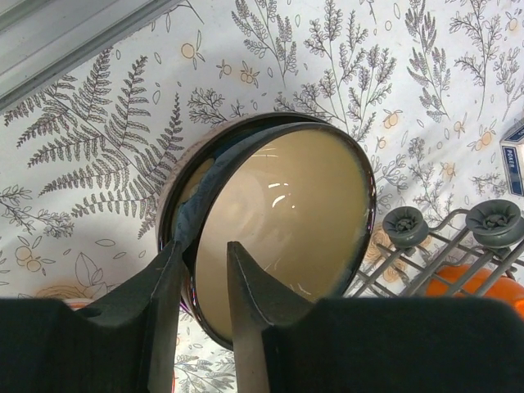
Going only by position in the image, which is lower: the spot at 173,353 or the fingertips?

The spot at 173,353

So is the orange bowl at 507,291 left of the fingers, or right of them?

Right

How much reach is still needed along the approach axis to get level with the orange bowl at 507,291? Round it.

2 in

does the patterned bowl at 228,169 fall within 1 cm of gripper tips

No

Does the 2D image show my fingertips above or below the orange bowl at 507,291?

Above

